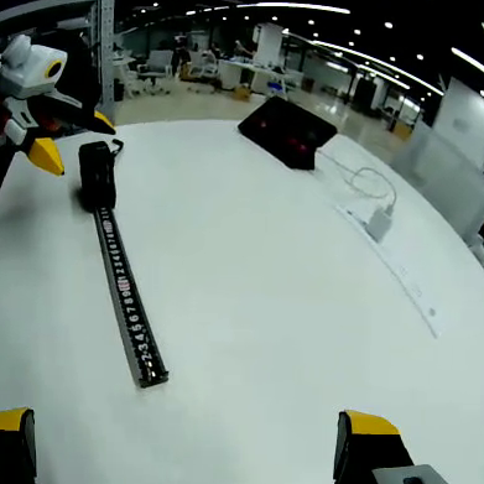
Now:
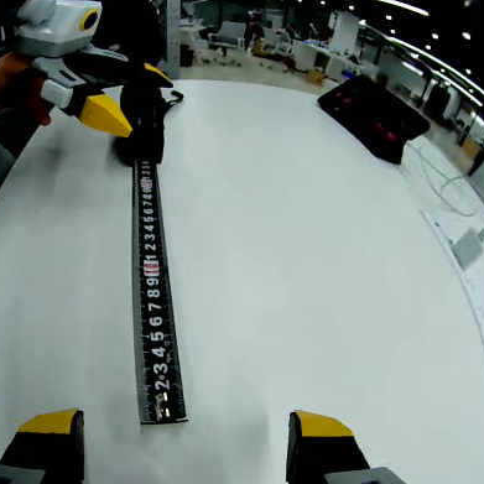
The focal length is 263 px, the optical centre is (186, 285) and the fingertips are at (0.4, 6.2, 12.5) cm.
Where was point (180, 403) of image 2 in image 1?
[160, 365]
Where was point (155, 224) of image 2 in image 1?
[120, 255]
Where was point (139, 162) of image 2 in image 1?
[98, 209]
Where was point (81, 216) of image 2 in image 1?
[57, 256]
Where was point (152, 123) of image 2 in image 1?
[106, 175]
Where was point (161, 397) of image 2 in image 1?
[148, 366]
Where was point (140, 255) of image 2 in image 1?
[114, 279]
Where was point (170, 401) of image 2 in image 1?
[154, 366]
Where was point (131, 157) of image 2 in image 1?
[92, 205]
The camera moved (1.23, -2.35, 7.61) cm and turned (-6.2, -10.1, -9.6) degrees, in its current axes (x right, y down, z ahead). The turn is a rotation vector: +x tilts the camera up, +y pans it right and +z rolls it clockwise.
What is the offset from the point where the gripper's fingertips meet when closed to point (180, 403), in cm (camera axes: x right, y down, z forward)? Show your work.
Same point in image 1: (160, 365)
Lens distortion: small
Corrected for the turn = (160, 365) rotated by (6.2, 10.1, 9.6) degrees = (196, 333)
Disparity in y = 333 - 403 = -70 px
Pixels from centre = 333 - 285 = 48 px
Depth = (focal length · move down - pixels from centre · move ahead) / disparity = (263 · (-2.35) - 48 · 7.61) / (-70) = (-618.05 - 365.28) / (-70) = -983.33 / (-70) = 14.0 cm
Right of the camera ≈ -0.4 cm
Down from the camera ≈ 6.8 cm
From the fingertips = (right, down, depth) - fingertips = (-0.4, 6.8, 14.0) - (0.4, 6.2, 12.5) = (-0.8, 0.6, 1.5) cm
Would the fingertips close on that exact spot? maybe
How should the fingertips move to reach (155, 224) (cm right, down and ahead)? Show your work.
Same point in image 1: (120, 255)
Lens distortion: small
Corrected for the turn = (120, 255) rotated by (6.2, 10.1, 9.6) degrees = (175, 220)
Disparity in x = 175 - 155 = 20 px
Pixels from centre = 175 - 186 = -11 px
Depth = (focal length · move right - pixels from centre · move ahead) / disparity = (263 · 1.23 - (-11) · 7.61) / 20 = (323.49 - (-83.71)) / 20 = 407.2 / 20 = 20.4 cm
Right of the camera = (x - centre x) · depth / focal length = (155 - 186) · 20.4 / 263 = -2.4 cm
Down from the camera = (y - centre y) · depth / focal length = (224 - 285) · 20.4 / 263 = -4.7 cm
From the fingertips = (right, down, depth) - fingertips = (-2.4, -4.7, 20.4) - (0.4, 6.2, 12.5) = (-2.8, -10.9, 7.9) cm
Would the fingertips close on that exact spot? no
